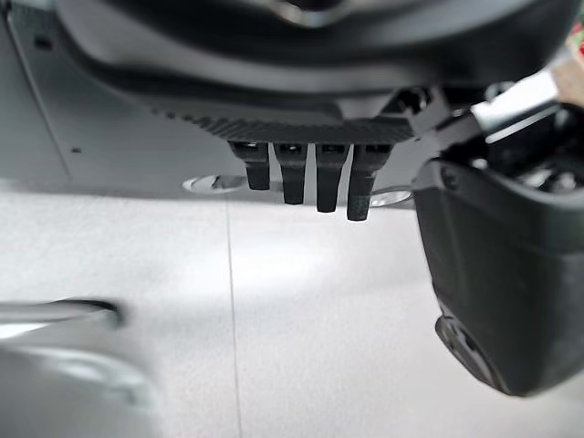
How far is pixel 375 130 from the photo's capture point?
2.76 inches

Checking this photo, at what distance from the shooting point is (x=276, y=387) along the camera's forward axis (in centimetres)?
56.9

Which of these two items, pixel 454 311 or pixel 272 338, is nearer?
pixel 454 311

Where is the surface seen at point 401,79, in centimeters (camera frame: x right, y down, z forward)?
(1.7, -2.7, 5.0)

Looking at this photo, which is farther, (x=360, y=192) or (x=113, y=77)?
(x=360, y=192)

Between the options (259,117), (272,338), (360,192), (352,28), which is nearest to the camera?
(352,28)

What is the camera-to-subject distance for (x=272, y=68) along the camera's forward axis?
0.168ft

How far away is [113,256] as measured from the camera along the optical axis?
1.554 ft

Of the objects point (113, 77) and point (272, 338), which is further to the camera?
point (272, 338)

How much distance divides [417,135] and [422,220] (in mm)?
27

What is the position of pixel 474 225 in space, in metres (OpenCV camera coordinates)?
(0.041, -0.001, 0.066)

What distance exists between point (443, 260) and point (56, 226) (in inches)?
22.45

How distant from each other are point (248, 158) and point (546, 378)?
0.132m

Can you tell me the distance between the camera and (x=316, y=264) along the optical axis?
67.3 centimetres

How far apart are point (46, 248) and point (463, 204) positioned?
57.7 centimetres

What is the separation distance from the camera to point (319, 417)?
1.971 feet

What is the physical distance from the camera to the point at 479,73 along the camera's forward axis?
0.158ft

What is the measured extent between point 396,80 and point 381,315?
0.768 meters

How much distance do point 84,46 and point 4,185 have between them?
0.561m

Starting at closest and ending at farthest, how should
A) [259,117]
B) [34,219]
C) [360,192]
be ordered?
[259,117] < [360,192] < [34,219]

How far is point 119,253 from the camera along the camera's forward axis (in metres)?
0.479

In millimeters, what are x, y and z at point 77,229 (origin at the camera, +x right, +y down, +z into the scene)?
(-377, 1, 456)

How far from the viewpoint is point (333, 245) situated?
71.2cm
